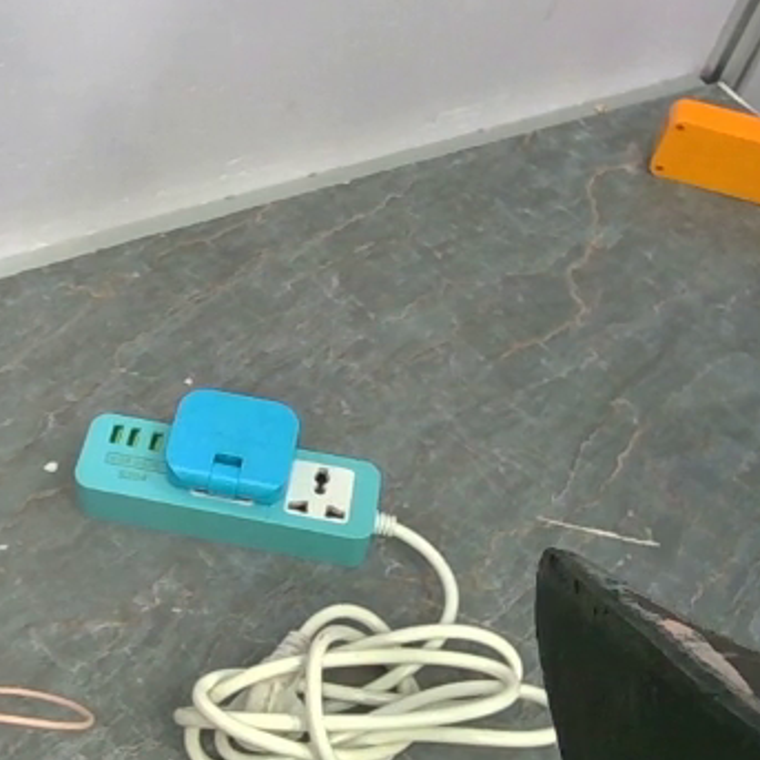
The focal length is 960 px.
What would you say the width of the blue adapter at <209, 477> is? 77mm
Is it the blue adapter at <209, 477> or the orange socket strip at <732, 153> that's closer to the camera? the blue adapter
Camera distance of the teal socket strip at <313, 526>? 492mm
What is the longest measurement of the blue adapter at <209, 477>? 158mm
